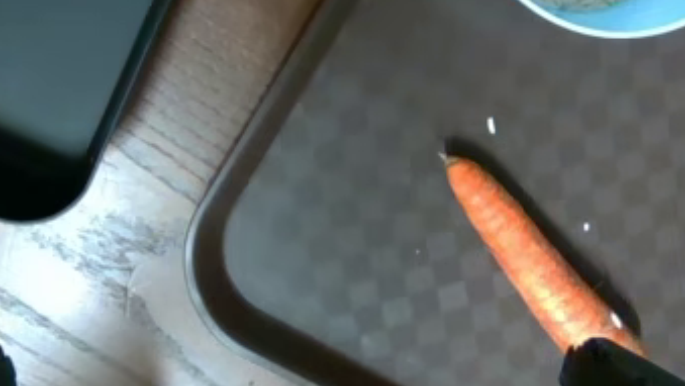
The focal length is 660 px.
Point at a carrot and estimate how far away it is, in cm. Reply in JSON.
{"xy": [574, 316], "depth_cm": 26.5}
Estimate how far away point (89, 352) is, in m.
0.282
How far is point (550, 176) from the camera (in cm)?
27.7
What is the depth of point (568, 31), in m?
0.266
